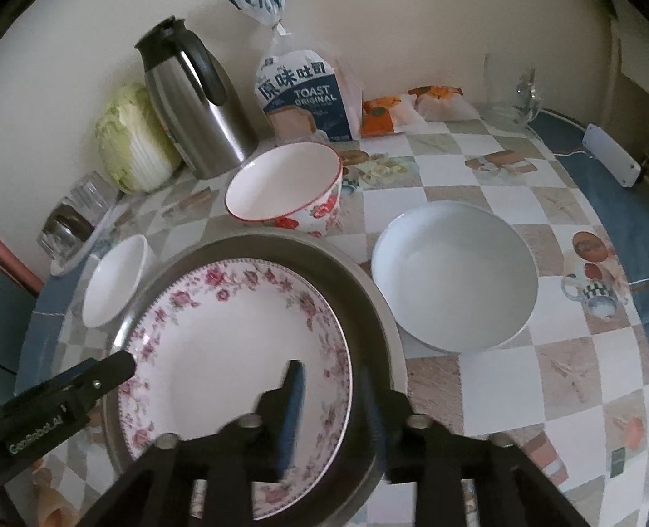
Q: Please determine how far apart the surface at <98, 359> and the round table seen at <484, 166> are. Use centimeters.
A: 55 centimeters
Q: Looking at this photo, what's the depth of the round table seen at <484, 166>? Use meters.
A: 0.29 meters
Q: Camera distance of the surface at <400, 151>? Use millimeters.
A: 334 millimeters
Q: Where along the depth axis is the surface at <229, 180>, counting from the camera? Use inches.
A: 15 inches
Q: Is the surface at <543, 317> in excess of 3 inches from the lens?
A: yes
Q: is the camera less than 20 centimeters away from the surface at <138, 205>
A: no
